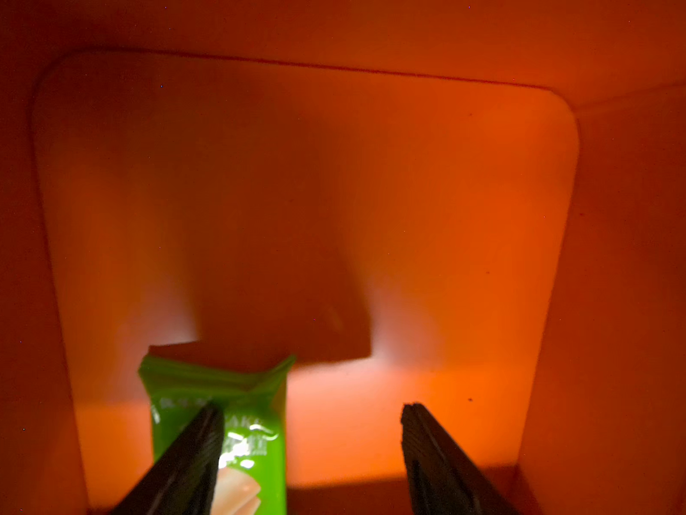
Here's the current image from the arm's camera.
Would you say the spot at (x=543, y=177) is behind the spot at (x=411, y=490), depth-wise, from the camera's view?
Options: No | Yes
Yes

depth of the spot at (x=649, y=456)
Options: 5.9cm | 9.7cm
9.7cm

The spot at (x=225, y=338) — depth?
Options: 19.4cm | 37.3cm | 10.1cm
10.1cm

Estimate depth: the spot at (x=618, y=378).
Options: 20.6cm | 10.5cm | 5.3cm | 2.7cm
10.5cm

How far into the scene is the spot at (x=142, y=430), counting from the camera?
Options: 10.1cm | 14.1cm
10.1cm

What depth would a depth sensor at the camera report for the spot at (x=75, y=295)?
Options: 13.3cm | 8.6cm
8.6cm

